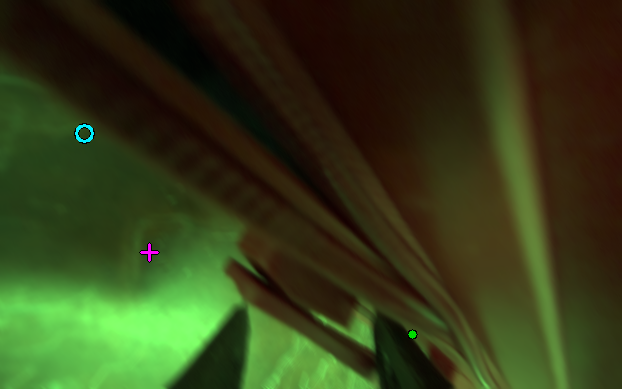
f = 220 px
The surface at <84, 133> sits 10.0 cm from the camera.
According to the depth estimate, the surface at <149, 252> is 11.8 cm from the camera.
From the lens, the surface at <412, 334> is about 6.8 cm away.
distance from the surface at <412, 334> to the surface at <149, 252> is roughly 13.0 cm
